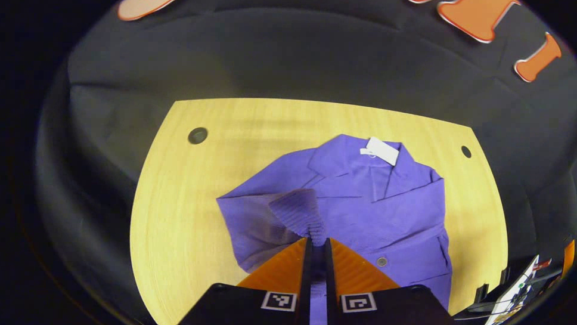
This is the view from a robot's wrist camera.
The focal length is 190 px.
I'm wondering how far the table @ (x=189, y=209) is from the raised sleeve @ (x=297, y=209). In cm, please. 34.0 centimetres
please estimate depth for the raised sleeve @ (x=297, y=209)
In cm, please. 14.8 centimetres
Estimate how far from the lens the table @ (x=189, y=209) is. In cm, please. 38.1 centimetres
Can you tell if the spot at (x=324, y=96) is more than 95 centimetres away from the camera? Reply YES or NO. NO
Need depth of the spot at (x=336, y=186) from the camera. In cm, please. 41.1 centimetres
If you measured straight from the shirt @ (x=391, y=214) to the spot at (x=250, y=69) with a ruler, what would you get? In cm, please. 51.5 centimetres
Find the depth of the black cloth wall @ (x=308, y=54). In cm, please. 35.3 centimetres
